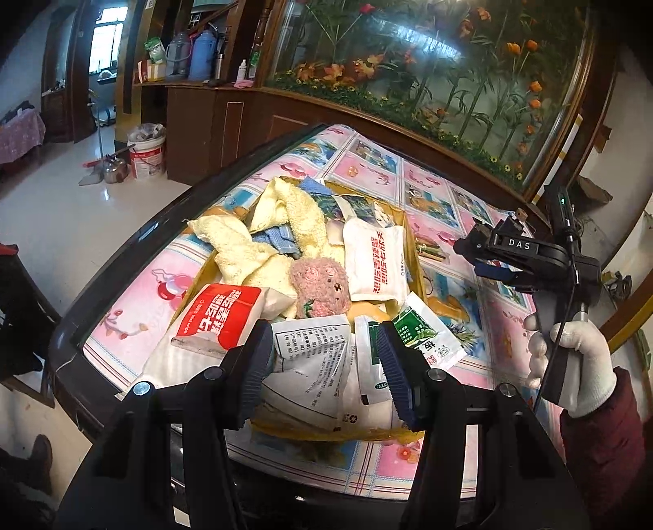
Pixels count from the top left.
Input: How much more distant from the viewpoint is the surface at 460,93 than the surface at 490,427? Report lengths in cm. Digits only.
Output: 95.3
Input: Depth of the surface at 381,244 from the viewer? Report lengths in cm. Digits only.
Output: 22.9
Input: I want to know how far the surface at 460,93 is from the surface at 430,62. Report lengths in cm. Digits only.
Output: 24.3
